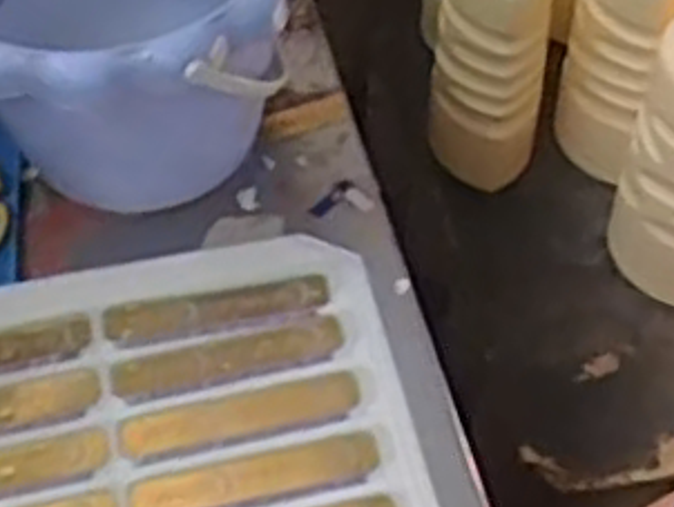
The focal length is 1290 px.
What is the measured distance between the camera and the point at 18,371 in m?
0.524

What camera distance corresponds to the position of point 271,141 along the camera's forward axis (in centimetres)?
60.4

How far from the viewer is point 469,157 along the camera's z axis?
90.7 cm

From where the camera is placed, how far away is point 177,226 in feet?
1.878

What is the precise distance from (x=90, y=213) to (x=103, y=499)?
14.4 centimetres

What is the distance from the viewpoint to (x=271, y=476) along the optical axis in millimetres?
484

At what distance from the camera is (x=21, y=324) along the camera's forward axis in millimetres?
535

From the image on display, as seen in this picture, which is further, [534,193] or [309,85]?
[534,193]

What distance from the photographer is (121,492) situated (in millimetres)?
487

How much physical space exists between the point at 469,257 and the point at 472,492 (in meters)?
0.402

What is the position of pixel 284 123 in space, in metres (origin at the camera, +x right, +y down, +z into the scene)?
(-0.025, -0.061, 0.613)

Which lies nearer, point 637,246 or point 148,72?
point 148,72

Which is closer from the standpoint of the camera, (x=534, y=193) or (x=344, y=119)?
(x=344, y=119)

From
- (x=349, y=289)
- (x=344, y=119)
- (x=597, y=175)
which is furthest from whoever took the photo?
(x=597, y=175)

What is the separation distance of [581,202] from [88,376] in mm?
504

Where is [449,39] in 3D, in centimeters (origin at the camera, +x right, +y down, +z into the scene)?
(7.5, -14.2, 85.7)

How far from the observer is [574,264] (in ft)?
2.869

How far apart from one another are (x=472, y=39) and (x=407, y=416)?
0.402m

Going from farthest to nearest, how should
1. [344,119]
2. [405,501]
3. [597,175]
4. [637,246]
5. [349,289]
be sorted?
1. [597,175]
2. [637,246]
3. [344,119]
4. [349,289]
5. [405,501]

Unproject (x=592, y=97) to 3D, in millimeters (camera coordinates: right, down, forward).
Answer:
(176, -108, 889)

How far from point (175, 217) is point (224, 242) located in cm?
2.8

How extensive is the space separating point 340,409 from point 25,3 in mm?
285

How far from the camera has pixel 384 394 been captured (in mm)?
503
